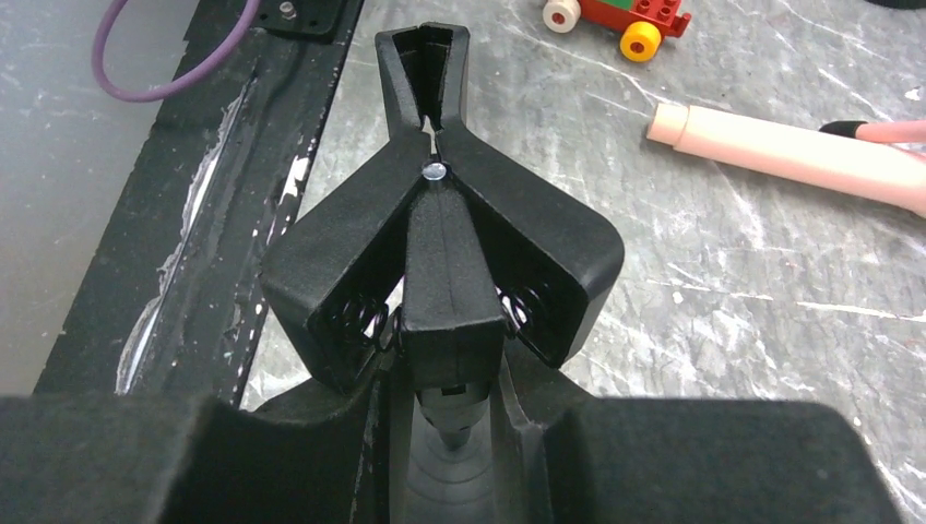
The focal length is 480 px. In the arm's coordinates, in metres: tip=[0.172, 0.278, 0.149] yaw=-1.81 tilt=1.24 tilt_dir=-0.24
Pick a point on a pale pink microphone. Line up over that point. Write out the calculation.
Pale pink microphone: at (786, 147)
Spot straight below the gripper: (453, 319)
Gap right in the picture ~ 0.211 m
Gap up in the picture ~ 0.141 m
Picture right, in the arm's axes = (cos(yaw), sin(yaw)) = (cos(-1.81), sin(-1.81)) = (-0.237, -0.972)
Picture up, in the arm's axes = (-sin(yaw), cos(yaw)) = (0.972, -0.237)
Move = gap right * picture right + gap up * picture up = 0.211 * (-0.237, -0.972) + 0.141 * (0.972, -0.237) = (0.087, -0.239) m
Goal = tip + move = (0.172, 0.278) + (0.087, -0.239) = (0.259, 0.039) m
Length of the move = sqrt(0.087**2 + (-0.239)**2) = 0.254 m
Lined up already (within 0.02 m)? 0.254 >= 0.02, so no
